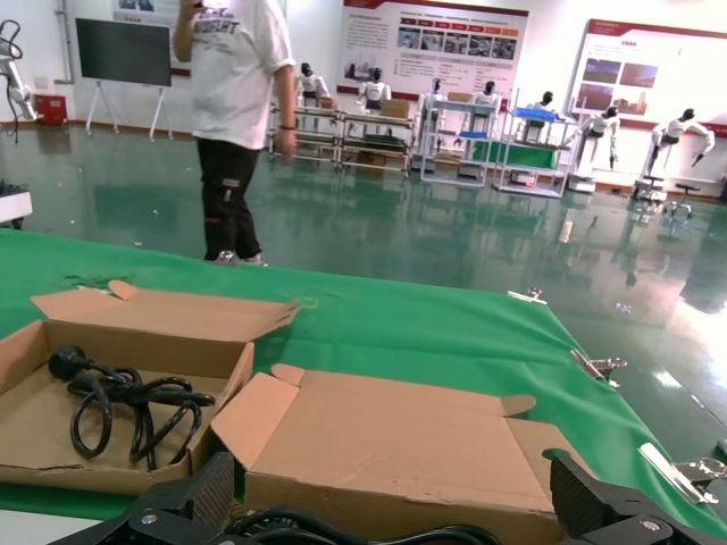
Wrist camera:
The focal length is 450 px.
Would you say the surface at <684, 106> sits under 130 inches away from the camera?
No

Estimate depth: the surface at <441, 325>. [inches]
28.2 inches

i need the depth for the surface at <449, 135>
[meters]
6.063 meters

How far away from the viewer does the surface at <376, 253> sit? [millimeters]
3546 millimeters

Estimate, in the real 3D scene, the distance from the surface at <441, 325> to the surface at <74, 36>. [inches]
303.7 inches

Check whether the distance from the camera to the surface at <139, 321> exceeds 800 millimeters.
No

